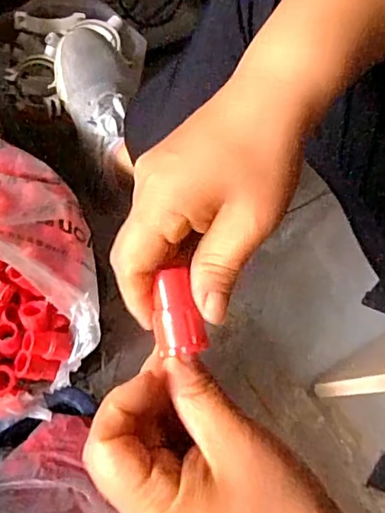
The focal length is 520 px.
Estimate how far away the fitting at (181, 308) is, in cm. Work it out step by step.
Edge pixels: (167, 268), (186, 357)
Actual size ~ 4.2 cm
Apparent size = sqrt((186 - 167)**2 + (357 - 268)**2) = 91 px
Distance = focal length * actual size / apparent size = 520 * 4.2 / 91 = 24.0 cm
